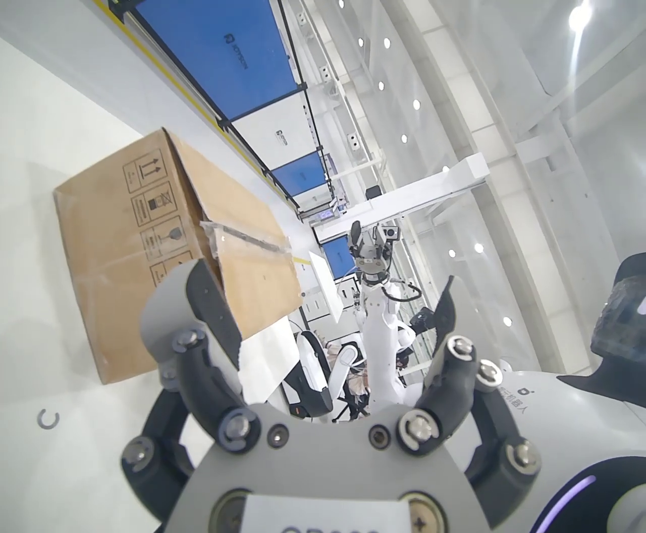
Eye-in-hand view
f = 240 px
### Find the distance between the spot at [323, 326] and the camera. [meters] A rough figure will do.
3.4m

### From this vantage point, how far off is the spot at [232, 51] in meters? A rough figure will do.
2.2m

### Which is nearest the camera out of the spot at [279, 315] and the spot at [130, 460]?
the spot at [130, 460]

